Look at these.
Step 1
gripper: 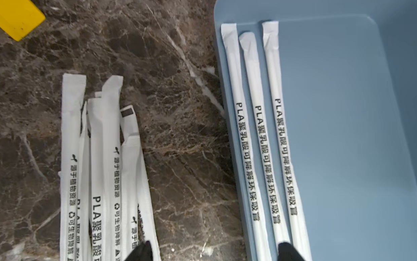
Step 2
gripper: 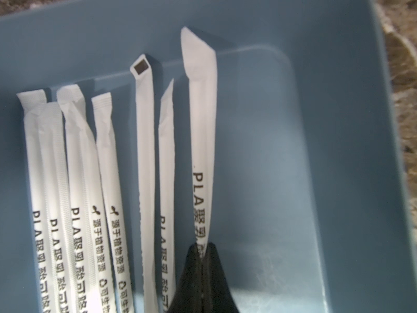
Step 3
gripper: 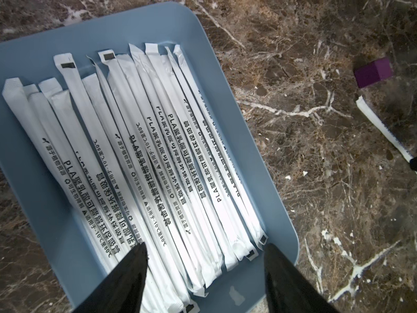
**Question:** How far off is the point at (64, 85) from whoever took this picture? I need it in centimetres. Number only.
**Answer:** 16

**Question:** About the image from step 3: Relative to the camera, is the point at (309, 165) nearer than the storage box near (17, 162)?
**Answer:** nope

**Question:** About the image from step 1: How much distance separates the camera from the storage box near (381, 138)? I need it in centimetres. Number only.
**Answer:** 21

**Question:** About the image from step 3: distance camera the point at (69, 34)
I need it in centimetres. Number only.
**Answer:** 13

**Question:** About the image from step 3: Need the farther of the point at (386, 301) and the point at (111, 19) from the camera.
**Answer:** point at (386, 301)

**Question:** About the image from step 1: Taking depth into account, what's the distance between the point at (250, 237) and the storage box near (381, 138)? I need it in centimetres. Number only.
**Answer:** 15

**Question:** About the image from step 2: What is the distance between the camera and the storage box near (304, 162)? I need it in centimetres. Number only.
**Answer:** 10

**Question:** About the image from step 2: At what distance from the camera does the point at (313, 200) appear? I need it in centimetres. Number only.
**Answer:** 10

